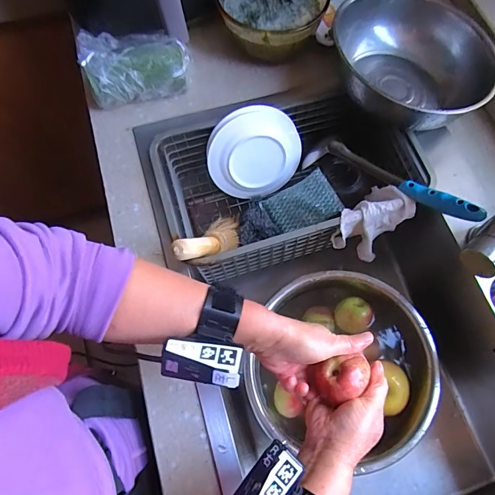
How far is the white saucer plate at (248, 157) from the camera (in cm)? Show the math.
Edges: (206, 150), (302, 150)
Real size ≈ 15.0 cm
Size in pixels = 302 − 206 = 96 px
Focal length ≈ 370 px
Distance from the camera = focal length × real size / size in pixels = 370 × 15.0 / 96 = 57.8 cm
